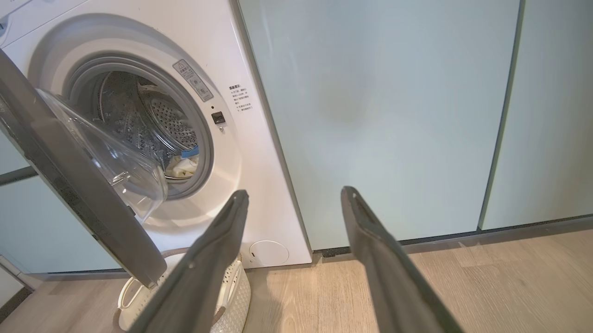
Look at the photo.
Question: How far off is the spot at pixel column 440, row 255 from whoever took this picture?
Answer: 23.8 inches

Question: Taking the spot at pixel column 415, row 76 as the reference, how far behind it is the spot at pixel column 424, row 212 in depth?
Answer: 6.0 inches

Question: Compared with the spot at pixel column 204, row 260, is the basket near column 236, row 296 farther from the camera? True or false?
Answer: True

Question: Of the spot at pixel column 217, row 197 and the spot at pixel column 186, row 59, which lies nearer to the camera?
Answer: The spot at pixel column 186, row 59

Question: From where this photo was taken, how far away is the spot at pixel column 197, row 94?
Answer: 16.7 inches

